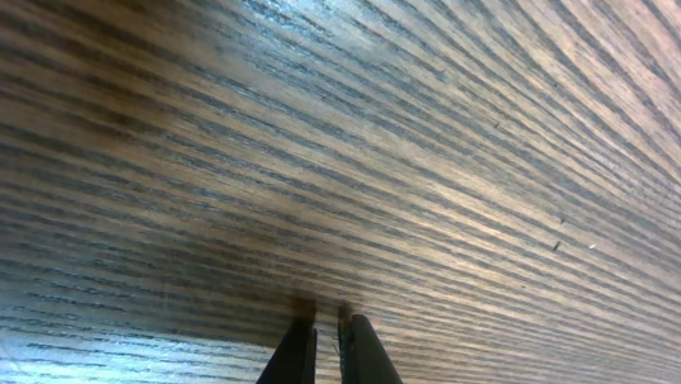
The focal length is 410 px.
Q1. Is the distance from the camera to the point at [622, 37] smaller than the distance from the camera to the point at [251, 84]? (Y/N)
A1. N.

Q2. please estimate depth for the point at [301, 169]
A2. The distance from the camera to the point at [301, 169] comes out to 3.0 inches.

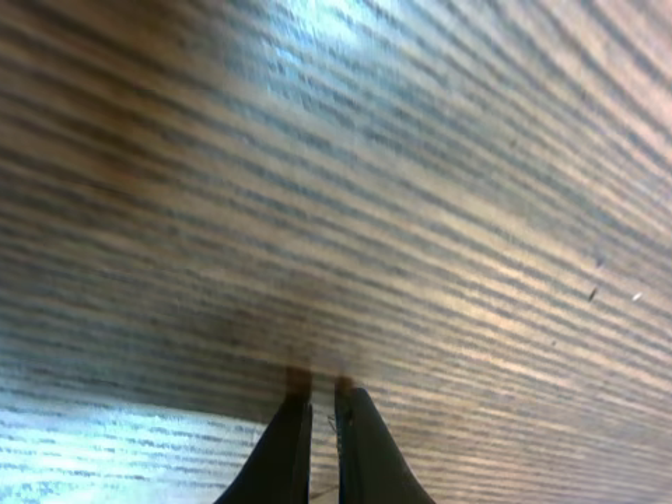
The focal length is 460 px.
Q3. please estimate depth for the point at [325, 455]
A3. The distance from the camera to the point at [325, 455] comes out to 2.7 inches.

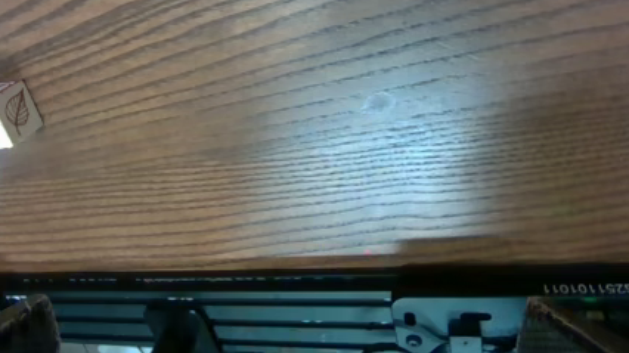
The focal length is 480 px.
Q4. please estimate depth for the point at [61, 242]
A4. The distance from the camera to the point at [61, 242] comes out to 13.7 inches.

